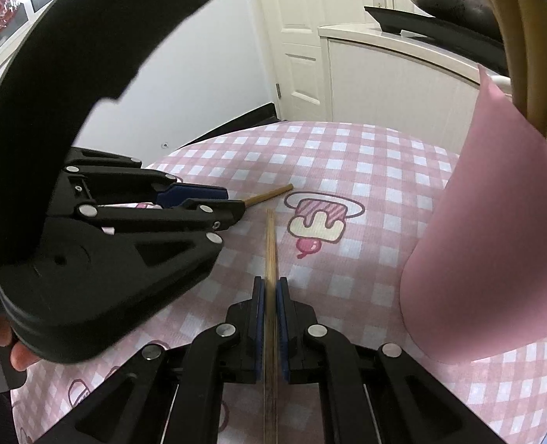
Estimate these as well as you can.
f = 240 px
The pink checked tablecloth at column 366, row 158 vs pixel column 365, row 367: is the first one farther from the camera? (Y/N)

Y.

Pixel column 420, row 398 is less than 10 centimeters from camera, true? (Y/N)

Y.

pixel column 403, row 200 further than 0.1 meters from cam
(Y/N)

Y.

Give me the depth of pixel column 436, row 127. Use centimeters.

25.7 centimeters.

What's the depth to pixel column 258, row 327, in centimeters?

8.4 centimeters.

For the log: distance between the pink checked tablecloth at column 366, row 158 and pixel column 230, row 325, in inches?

6.1 inches.

